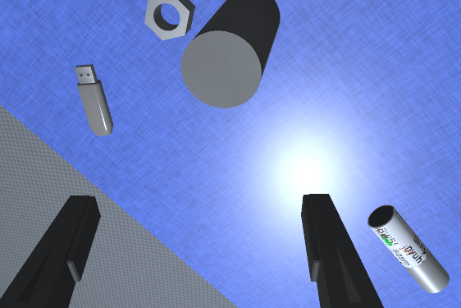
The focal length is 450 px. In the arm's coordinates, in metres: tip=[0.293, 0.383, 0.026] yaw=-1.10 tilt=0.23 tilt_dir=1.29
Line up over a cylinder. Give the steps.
Cylinder: at (232, 49)
Spot straight below the gripper: (256, 61)
Gap right in the picture ≈ -0.010 m
Gap up in the picture ≈ 0.005 m
Picture right, in the arm's axes = (cos(yaw), sin(yaw)) = (cos(-1.10), sin(-1.10)) = (0.454, -0.891)
Picture up, in the arm's axes = (-sin(yaw), cos(yaw)) = (0.891, 0.454)
Move = gap right × picture right + gap up × picture up = -0.010 × (0.454, -0.891) + 0.005 × (0.891, 0.454) = (0.000, 0.011) m
Goal = tip + move = (0.293, 0.383) + (0.000, 0.011) = (0.293, 0.394) m
Length of the move = √(0.000² + 0.011²) = 0.011 m
Lined up before moving (within 0.02 m)? 0.011 < 0.02, so yes
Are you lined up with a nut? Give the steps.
Nut: at (158, 20)
Spot straight below the gripper: (256, 61)
Gap right in the picture ≈ -0.071 m
Gap up in the picture ≈ -0.005 m (measured in the arm's xy plane; from this camera angle, the point appears above the landing spot)
Picture right, in the arm's axes = (cos(yaw), sin(yaw)) = (cos(-1.10), sin(-1.10)) = (0.454, -0.891)
Picture up, in the arm's axes = (-sin(yaw), cos(yaw)) = (0.891, 0.454)
Move = gap right × picture right + gap up × picture up = -0.071 × (0.454, -0.891) + (-0.005) × (0.891, 0.454) = (-0.037, 0.061) m
Goal = tip + move = (0.293, 0.383) + (-0.037, 0.061) = (0.256, 0.444) m
Length of the move = √((-0.037)² + 0.061²) = 0.071 m
Lined up (within 0.02 m)? 0.071 ≥ 0.02, so no
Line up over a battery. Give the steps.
Battery: at (408, 249)
Spot straight below the gripper: (256, 61)
Gap right in the picture ≈ 0.095 m
Gap up in the picture ≈ -0.154 m
Picture right, in the arm's axes = (cos(yaw), sin(yaw)) = (cos(-1.10), sin(-1.10)) = (0.454, -0.891)
Picture up, in the arm's axes = (-sin(yaw), cos(yaw)) = (0.891, 0.454)
Move = gap right × picture right + gap up × picture up = 0.095 × (0.454, -0.891) + (-0.154) × (0.891, 0.454) = (-0.094, -0.155) m
Goal = tip + move = (0.293, 0.383) + (-0.094, -0.155) = (0.199, 0.228) m
Length of the move = √((-0.094)² + (-0.155)²) = 0.181 m
Lined up before moving (within 0.02 m)? 0.181 ≥ 0.02, so no
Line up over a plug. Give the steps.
Plug: at (93, 100)
Spot straight below the gripper: (256, 61)
Gap right in the picture ≈ -0.123 m
Gap up in the picture ≈ -0.062 m
Picture right, in the arm's axes = (cos(yaw), sin(yaw)) = (cos(-1.10), sin(-1.10)) = (0.454, -0.891)
Picture up, in the arm's axes = (-sin(yaw), cos(yaw)) = (0.891, 0.454)
Move = gap right × picture right + gap up × picture up = -0.123 × (0.454, -0.891) + (-0.062) × (0.891, 0.454) = (-0.111, 0.081) m
Goal = tip + move = (0.293, 0.383) + (-0.111, 0.081) = (0.182, 0.464) m
Length of the move = √((-0.111)² + 0.081²) = 0.137 m
Lined up before moving (within 0.02 m)? 0.137 ≥ 0.02, so no
